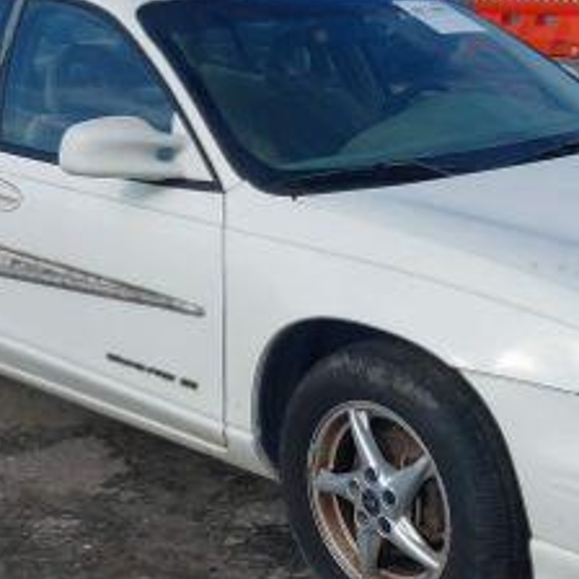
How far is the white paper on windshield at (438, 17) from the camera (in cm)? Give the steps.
Endpoints: (393, 2), (484, 31)
True size ≈ 29.9 cm
Size in pixels = √((484 - 393)² + (31 - 2)²) = 96 px
Focal length ≈ 1450 px
Depth = focal length × true size / size in pixels = 1450 × 29.9 / 96 = 451.6 cm
